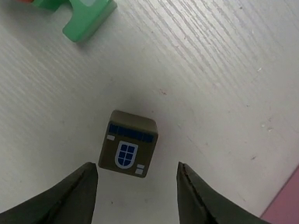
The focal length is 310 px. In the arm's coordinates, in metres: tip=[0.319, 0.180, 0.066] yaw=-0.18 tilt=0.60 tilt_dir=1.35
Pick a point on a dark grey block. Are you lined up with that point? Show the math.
Dark grey block: pixel (128, 144)
Spot straight below the gripper: (137, 152)
Gap right in the picture: about -0.005 m
Gap up in the picture: about 0.004 m
Picture right, in the arm's axes = (cos(yaw), sin(yaw)) = (cos(-0.18), sin(-0.18)) = (0.984, -0.179)
Picture up, in the arm's axes = (-sin(yaw), cos(yaw)) = (0.179, 0.984)
Move = gap right * picture right + gap up * picture up = -0.005 * (0.984, -0.179) + 0.004 * (0.179, 0.984) = (-0.004, 0.005) m
New position = tip + move = (0.319, 0.180) + (-0.004, 0.005) = (0.315, 0.185) m
Length of the move = sqrt((-0.004)^2 + 0.005^2) = 0.006 m
Lined up (within 0.02 m)? 0.006 < 0.02, so yes
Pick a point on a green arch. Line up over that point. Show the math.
Green arch: pixel (81, 14)
Spot straight below the gripper: (137, 152)
Gap right in the picture: about -0.028 m
Gap up in the picture: about 0.073 m
Picture right, in the arm's axes = (cos(yaw), sin(yaw)) = (cos(-0.18), sin(-0.18)) = (0.984, -0.179)
Picture up, in the arm's axes = (-sin(yaw), cos(yaw)) = (0.179, 0.984)
Move = gap right * picture right + gap up * picture up = -0.028 * (0.984, -0.179) + 0.073 * (0.179, 0.984) = (-0.014, 0.077) m
New position = tip + move = (0.319, 0.180) + (-0.014, 0.077) = (0.305, 0.257) m
Length of the move = sqrt((-0.014)^2 + 0.077^2) = 0.078 m
Lined up to begin with (within 0.02 m)? 0.078 >= 0.02, so no
